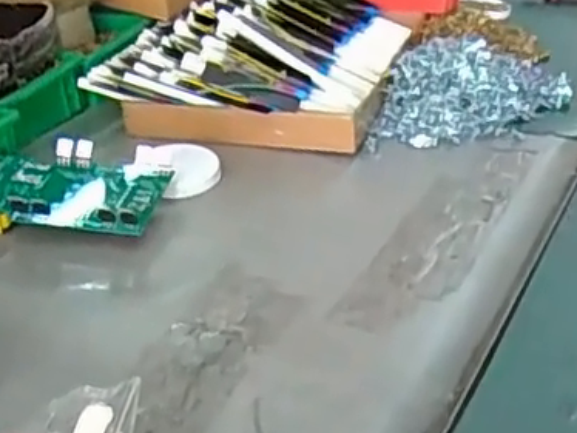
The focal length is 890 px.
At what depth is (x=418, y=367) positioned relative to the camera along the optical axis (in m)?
0.706

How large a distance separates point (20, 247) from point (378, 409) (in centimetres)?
45.1

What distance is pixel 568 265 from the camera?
85.3 centimetres

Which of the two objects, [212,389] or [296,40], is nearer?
[212,389]

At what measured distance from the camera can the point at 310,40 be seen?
4.229 ft

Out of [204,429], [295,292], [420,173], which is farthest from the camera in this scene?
[420,173]

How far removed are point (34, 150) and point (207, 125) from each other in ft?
0.825

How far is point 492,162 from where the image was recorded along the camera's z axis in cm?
104.9

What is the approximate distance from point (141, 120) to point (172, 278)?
350 mm

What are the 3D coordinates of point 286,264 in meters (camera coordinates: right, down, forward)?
(-0.002, 0.047, 0.864)

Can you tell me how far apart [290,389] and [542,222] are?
0.374 metres

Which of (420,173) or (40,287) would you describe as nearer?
(40,287)

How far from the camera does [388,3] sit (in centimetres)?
147.7

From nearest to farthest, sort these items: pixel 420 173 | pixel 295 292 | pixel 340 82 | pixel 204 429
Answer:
pixel 204 429
pixel 295 292
pixel 420 173
pixel 340 82

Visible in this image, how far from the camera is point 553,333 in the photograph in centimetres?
74.3

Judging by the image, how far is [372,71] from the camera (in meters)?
1.257

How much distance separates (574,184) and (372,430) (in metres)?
0.484

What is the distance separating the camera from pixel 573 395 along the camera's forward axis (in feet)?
2.225

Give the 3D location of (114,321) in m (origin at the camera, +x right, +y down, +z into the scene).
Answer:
(-0.161, 0.097, 0.816)

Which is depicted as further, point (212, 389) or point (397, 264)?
point (397, 264)

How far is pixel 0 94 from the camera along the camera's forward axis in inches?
44.28

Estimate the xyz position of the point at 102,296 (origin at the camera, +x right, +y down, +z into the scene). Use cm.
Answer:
(-18.0, 7.8, 85.4)

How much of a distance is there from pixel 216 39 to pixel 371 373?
649 millimetres
